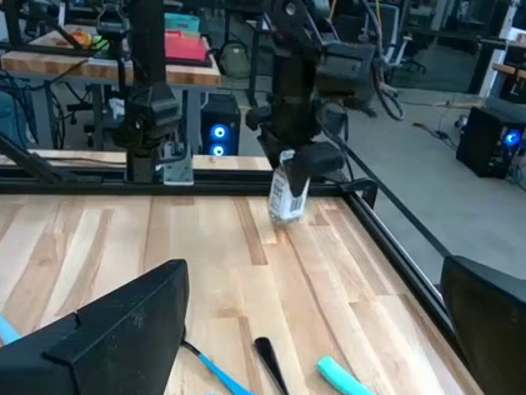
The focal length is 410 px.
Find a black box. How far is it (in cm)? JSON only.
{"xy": [492, 133], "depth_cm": 332.6}
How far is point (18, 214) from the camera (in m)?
0.598
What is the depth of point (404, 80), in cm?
529.1
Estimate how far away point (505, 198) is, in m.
3.125
